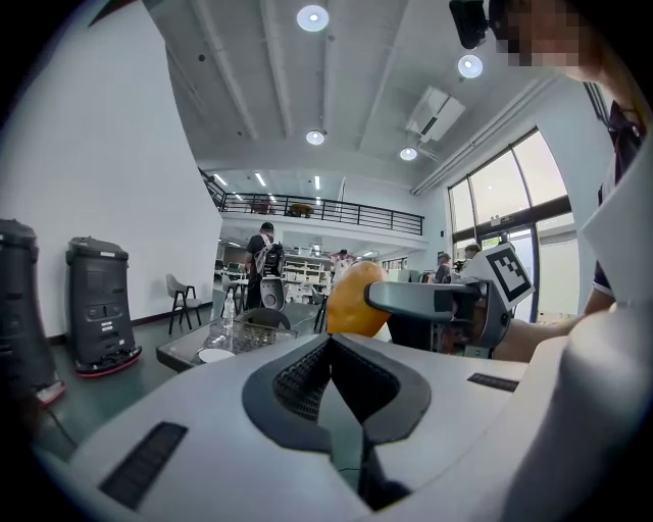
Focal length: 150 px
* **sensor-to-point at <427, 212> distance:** 5.1 m
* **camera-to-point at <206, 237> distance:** 2.6 m
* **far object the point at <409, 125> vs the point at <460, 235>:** the point at <460, 235>
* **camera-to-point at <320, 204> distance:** 5.5 m
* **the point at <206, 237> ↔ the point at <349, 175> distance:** 5.1 m
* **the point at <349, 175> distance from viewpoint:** 5.4 m
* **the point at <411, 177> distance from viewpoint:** 5.3 m
